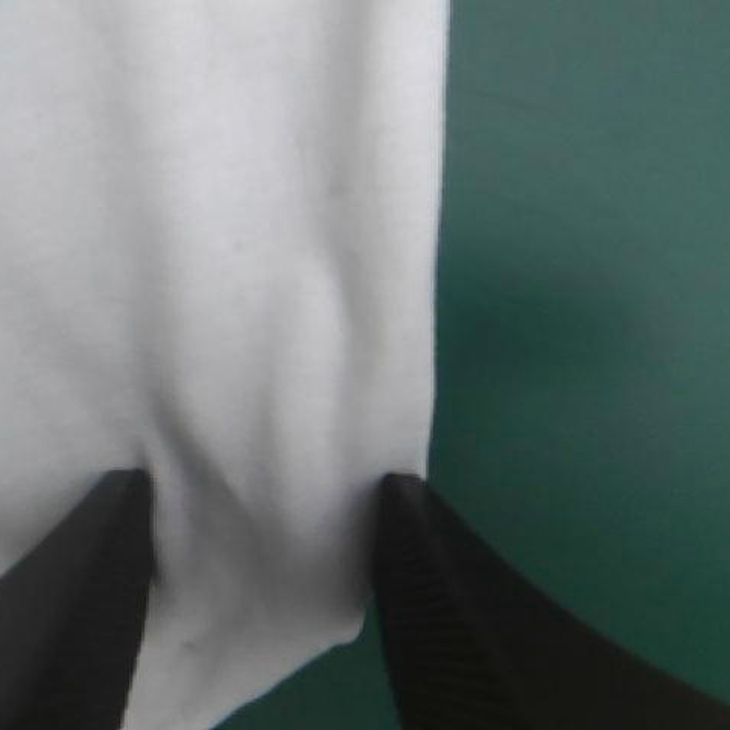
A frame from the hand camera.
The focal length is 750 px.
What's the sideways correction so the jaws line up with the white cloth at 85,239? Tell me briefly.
About 2.6 centimeters left, I think.

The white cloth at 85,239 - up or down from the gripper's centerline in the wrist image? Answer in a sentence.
Go up.

